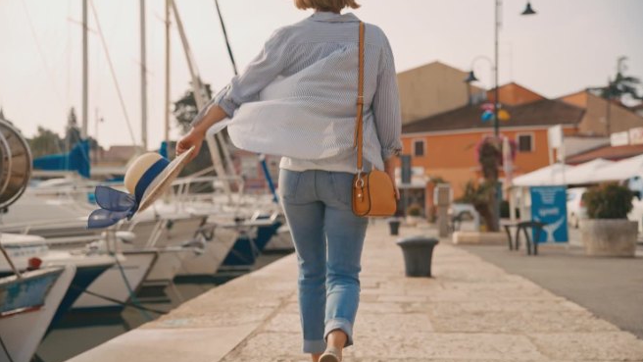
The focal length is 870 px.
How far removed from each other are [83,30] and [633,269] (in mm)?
12429

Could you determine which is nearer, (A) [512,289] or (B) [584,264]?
(A) [512,289]

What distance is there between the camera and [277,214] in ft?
82.7

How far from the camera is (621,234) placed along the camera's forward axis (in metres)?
14.3

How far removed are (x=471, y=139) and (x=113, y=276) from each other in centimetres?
4756

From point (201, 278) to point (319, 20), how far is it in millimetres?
17354

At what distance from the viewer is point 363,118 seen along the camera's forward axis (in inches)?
129

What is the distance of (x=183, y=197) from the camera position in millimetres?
18288

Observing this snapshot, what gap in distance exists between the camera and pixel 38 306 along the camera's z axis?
7.20m

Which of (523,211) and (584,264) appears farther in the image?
(523,211)

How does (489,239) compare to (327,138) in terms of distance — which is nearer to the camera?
(327,138)

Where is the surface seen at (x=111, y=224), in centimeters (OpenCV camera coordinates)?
(-87, 18, 361)

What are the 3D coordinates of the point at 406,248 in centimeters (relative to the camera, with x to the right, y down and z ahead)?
(102, 82, 1048)

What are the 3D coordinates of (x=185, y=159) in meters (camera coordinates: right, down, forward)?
(-0.53, -0.08, 3.37)

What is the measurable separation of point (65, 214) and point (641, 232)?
12.2 m

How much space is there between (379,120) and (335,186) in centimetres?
32

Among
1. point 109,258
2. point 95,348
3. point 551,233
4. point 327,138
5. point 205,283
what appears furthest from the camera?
point 205,283

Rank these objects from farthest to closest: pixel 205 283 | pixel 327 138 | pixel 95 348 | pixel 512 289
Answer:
1. pixel 205 283
2. pixel 512 289
3. pixel 95 348
4. pixel 327 138

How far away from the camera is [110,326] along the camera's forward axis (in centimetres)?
1261

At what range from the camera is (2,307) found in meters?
6.66

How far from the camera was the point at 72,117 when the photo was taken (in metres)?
18.9

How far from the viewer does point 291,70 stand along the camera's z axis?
3.33 metres

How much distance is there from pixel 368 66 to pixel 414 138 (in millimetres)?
58089
